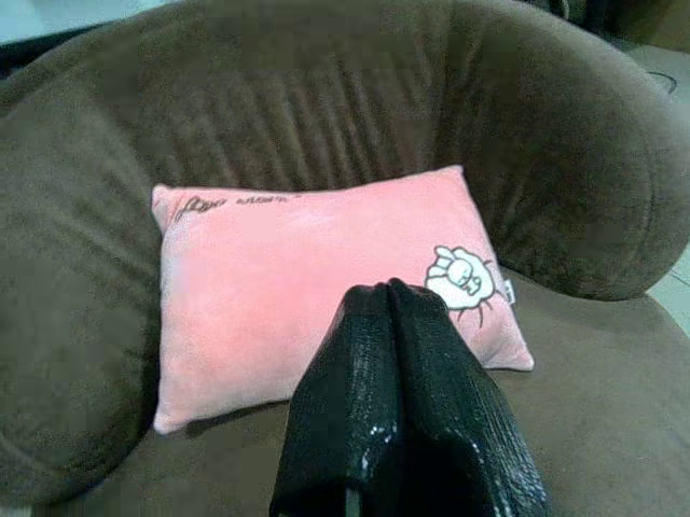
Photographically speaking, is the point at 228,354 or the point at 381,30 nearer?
the point at 228,354

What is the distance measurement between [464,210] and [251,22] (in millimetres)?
351

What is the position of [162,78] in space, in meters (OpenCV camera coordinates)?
(-0.222, -0.218, 0.519)

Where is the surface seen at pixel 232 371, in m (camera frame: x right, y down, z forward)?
(-0.115, 0.109, 0.436)

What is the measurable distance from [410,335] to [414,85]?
0.557m

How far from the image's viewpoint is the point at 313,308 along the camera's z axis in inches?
17.83

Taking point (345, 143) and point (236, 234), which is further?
point (345, 143)

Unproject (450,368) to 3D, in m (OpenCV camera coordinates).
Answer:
(0.015, 0.016, 0.066)

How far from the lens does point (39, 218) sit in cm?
44.3

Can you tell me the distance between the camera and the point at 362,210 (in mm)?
519

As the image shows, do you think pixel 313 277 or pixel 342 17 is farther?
pixel 342 17

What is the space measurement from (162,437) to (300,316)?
0.218 m

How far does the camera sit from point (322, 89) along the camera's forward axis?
56.5 cm

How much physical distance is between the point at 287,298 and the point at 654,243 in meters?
0.420

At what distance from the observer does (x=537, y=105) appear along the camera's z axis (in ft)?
1.704

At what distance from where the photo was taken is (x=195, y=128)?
1.767ft

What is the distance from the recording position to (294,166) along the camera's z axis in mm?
587

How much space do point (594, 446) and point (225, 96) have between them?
562mm

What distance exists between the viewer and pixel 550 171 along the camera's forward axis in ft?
1.738

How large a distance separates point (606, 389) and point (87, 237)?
0.588 m

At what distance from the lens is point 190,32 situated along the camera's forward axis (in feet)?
1.734
